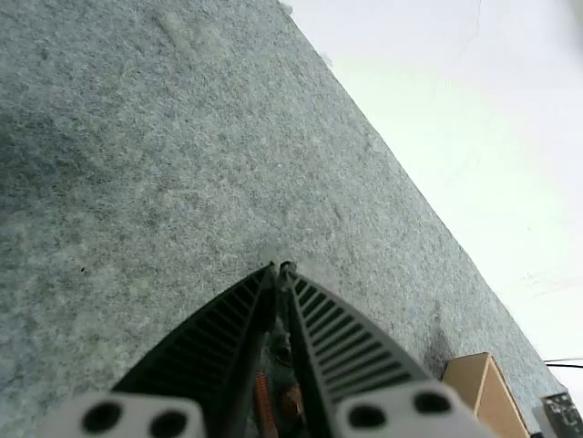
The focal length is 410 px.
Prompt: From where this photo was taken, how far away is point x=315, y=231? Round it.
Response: About 31 cm.

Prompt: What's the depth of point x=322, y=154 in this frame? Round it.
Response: About 36 cm.

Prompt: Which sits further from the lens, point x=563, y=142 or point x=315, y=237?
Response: Point x=563, y=142.

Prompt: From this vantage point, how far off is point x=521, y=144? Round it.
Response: About 44 cm.

